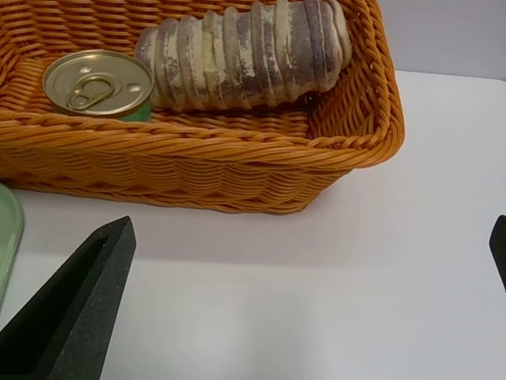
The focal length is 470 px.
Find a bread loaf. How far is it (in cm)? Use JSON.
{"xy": [244, 53], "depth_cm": 31.0}
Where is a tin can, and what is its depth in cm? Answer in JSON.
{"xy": [97, 83], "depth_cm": 30.3}
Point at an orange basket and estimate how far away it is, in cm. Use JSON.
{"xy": [130, 169], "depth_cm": 27.1}
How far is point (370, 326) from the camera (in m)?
0.288
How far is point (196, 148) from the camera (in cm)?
22.9
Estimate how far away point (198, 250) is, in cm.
30.5
